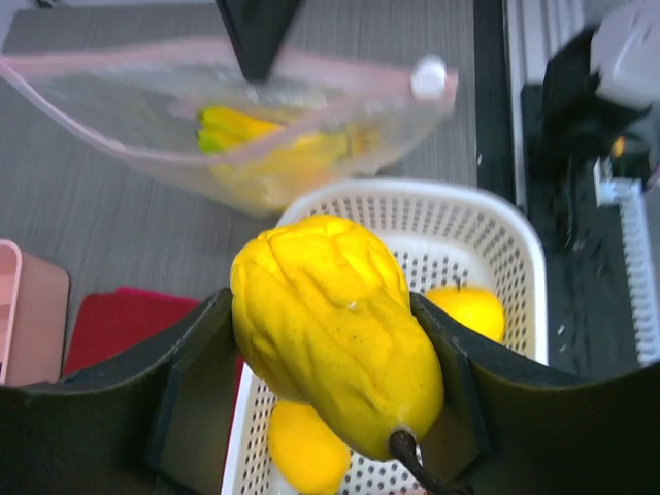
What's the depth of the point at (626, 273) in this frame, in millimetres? 405 millimetres.
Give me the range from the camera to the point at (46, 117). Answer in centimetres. 56.8 centimetres.
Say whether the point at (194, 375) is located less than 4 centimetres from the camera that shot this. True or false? False.
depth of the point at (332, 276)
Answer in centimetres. 11.3 centimetres.
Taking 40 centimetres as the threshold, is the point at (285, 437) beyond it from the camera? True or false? False.
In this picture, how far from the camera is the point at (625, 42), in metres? 0.287 metres.
